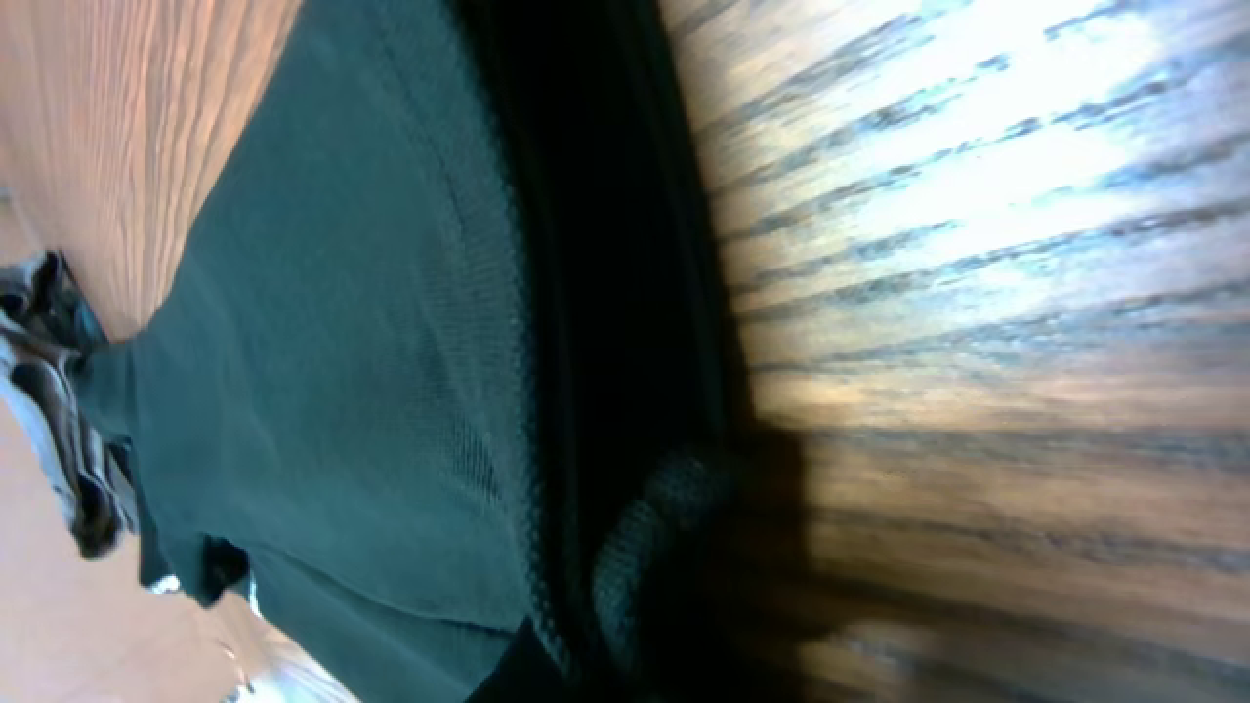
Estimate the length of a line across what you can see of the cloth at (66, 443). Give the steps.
Physical size ≈ 29.6 cm
Endpoints: (31, 258), (89, 557)
Size in the image = √((89 - 31)² + (557 - 258)²) = 305 px
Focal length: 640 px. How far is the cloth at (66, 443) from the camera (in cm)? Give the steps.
Depth = focal length · physical size / size in the image = 640 · 29.6 / 305 = 62.1 cm
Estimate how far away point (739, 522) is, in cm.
8.2
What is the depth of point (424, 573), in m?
0.142
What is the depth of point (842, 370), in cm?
6.3
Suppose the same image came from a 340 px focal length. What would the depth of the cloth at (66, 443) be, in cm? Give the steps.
Depth = focal length · physical size / size in the image = 340 · 29.6 / 305 = 33.0 cm
